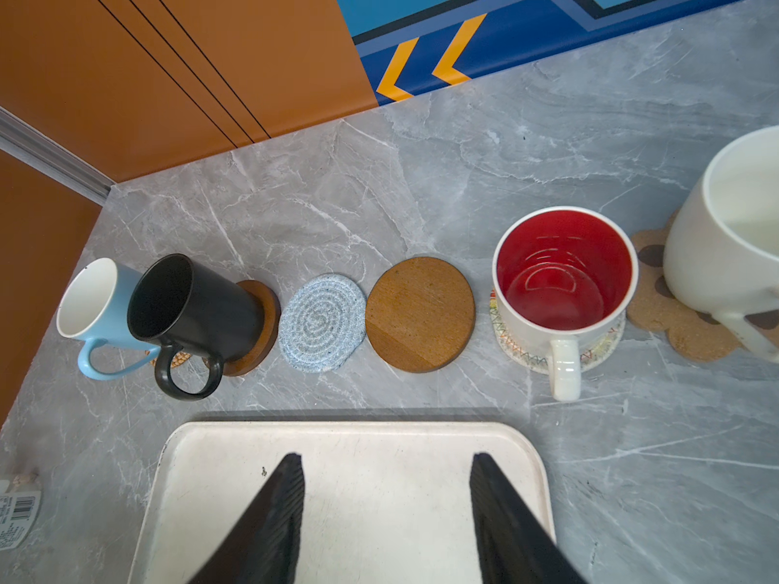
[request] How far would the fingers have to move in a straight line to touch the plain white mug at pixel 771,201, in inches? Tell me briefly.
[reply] Close to 11.1 inches.
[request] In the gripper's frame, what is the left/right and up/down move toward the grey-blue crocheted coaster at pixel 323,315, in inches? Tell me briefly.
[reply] It's 2.8 inches left and 4.0 inches down.
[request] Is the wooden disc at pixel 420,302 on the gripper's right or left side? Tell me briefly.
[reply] I'd say right.
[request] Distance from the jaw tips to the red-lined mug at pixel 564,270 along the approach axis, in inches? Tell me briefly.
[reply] The red-lined mug at pixel 564,270: 7.3 inches.
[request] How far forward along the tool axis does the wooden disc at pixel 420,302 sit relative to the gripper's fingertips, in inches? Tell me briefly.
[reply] Looks like 8.4 inches.
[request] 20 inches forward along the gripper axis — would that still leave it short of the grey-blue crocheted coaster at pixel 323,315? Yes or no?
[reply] No
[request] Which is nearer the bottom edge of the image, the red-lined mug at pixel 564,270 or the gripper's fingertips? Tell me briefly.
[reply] The gripper's fingertips are closer to the bottom edge than the red-lined mug at pixel 564,270.
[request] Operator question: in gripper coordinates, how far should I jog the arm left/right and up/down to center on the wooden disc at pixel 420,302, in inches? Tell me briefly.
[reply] Go 1.2 inches right and 2.8 inches down.
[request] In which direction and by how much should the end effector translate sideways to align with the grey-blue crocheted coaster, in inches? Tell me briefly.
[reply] About 2.8 inches left, I think.
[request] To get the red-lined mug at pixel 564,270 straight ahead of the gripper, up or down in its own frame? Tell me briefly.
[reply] Go down.
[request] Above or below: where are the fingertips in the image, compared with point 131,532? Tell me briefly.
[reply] In the image, the fingertips are above point 131,532.
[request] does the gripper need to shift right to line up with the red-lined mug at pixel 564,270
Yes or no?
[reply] Yes
